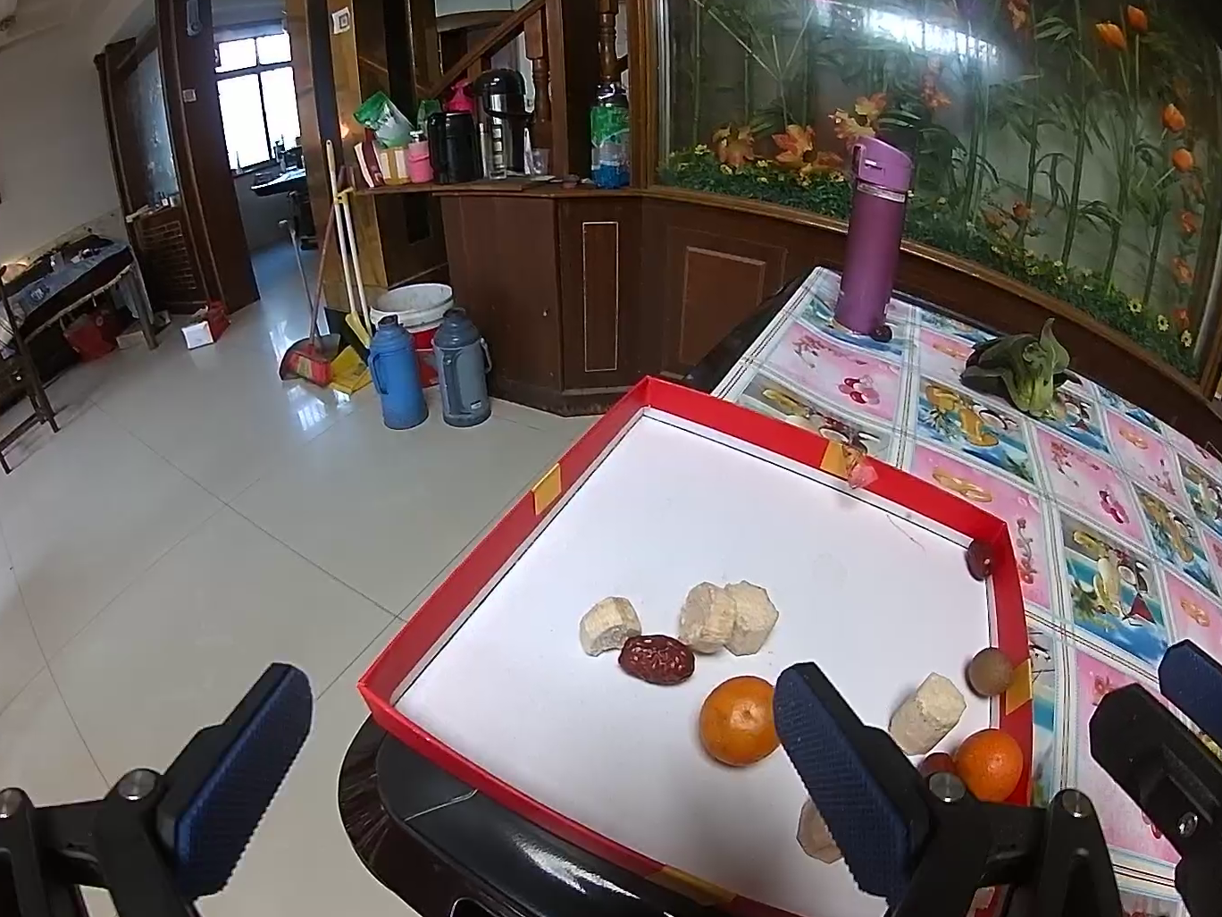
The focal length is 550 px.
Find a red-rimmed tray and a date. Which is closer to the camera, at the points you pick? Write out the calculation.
Red-rimmed tray: at (682, 486), depth ≈ 30.6 cm
Date: at (662, 660), depth ≈ 20.6 cm
Comparison: 20.6 < 30.6
Closer to the camera: date
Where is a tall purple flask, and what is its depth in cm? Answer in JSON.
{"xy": [881, 168], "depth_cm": 39.2}
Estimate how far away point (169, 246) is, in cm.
274.7
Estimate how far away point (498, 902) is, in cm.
16.3
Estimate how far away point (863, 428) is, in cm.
37.6
